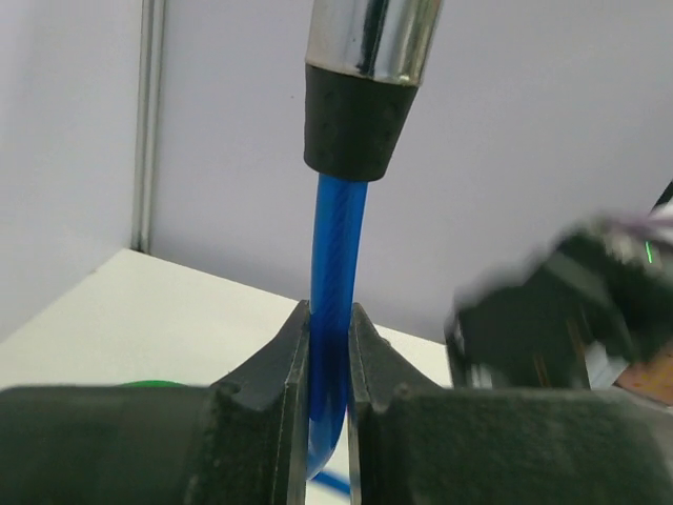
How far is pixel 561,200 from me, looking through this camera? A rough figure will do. approx. 0.75 meters
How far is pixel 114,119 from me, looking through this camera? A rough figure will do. approx. 0.69 meters
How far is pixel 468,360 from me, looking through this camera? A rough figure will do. approx. 0.19 meters
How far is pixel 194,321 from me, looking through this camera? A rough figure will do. approx. 0.71 meters
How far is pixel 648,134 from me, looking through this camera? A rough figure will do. approx. 0.68 meters
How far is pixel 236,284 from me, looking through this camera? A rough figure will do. approx. 0.84 meters
